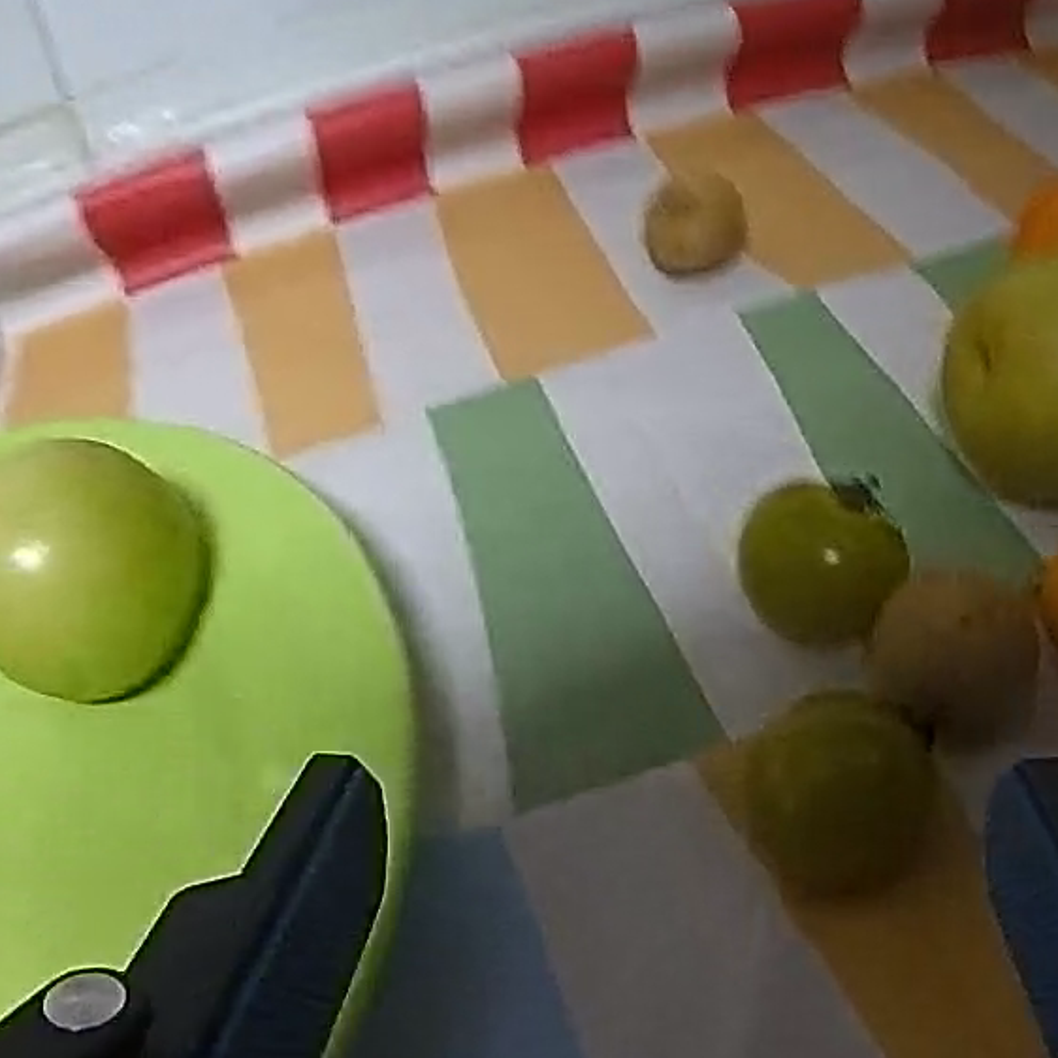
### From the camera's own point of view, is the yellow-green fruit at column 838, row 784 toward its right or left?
right

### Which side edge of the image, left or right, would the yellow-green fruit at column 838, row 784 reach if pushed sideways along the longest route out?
left

